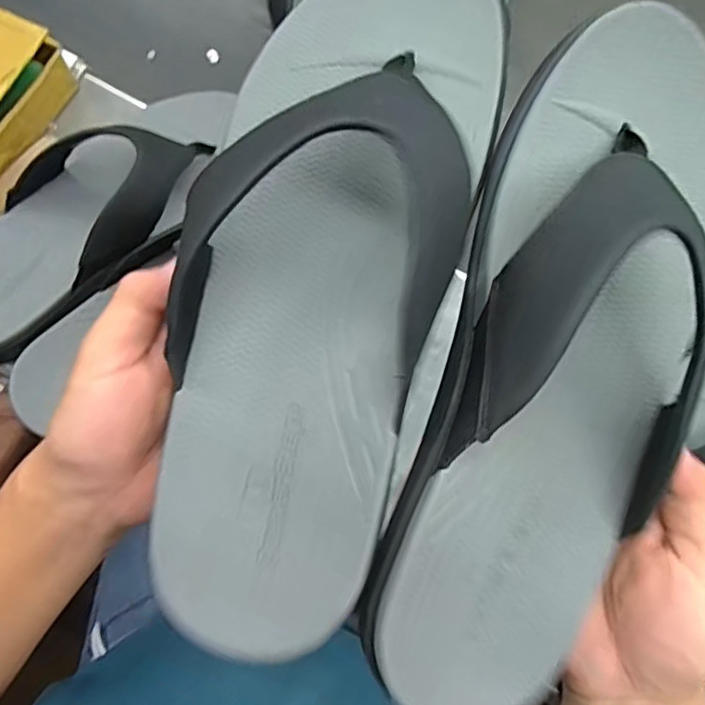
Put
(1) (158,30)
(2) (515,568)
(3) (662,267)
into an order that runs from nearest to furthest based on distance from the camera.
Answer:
(3) (662,267), (2) (515,568), (1) (158,30)

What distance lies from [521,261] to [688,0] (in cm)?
56.9

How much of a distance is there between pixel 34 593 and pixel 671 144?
0.329 meters

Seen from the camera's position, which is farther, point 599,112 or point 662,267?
point 599,112

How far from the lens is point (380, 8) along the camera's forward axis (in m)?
0.258

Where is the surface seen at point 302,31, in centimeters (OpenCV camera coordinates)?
(-2.1, -13.5, 26.2)

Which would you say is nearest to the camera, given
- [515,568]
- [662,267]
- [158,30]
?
[662,267]

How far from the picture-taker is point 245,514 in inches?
9.07

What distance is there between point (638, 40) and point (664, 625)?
22.6cm

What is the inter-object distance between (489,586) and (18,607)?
198mm

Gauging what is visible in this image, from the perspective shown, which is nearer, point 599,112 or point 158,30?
point 599,112

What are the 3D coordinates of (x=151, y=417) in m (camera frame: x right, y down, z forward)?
(-0.080, 0.026, 0.242)

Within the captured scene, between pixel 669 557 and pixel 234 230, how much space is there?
212mm

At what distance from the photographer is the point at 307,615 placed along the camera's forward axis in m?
0.219

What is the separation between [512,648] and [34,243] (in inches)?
15.77

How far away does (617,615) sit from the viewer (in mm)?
255

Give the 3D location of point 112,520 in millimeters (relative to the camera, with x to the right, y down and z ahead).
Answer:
(-103, 72, 262)

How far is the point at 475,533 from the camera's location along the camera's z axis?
232mm

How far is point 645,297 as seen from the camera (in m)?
0.223

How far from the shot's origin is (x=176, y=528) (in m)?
0.228

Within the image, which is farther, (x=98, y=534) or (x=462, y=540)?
(x=98, y=534)

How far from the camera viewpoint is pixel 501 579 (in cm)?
23.9

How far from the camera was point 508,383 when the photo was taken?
0.197 meters
